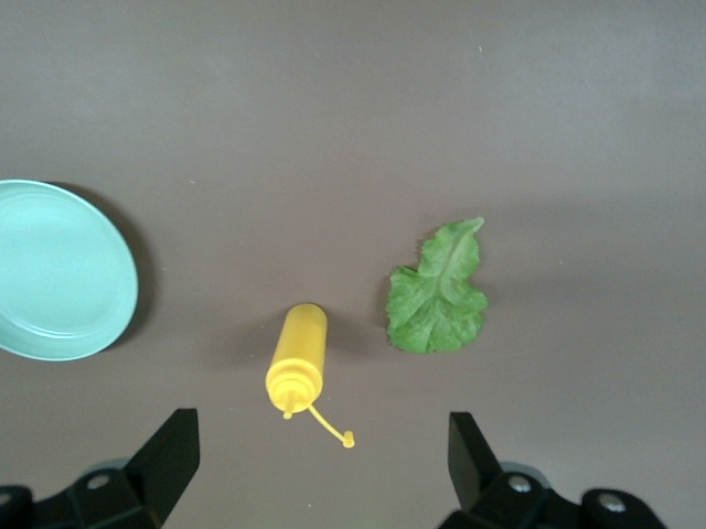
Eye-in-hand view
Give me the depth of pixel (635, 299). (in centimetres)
About 49.7 cm.
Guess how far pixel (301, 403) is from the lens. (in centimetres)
34.8 cm or so.
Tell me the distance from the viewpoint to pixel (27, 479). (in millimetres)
Depth: 545 mm.
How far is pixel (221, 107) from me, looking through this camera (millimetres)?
Roughly 421 mm.
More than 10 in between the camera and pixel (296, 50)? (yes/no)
Yes.
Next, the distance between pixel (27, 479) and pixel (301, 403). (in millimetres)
They're about 457 mm apart.
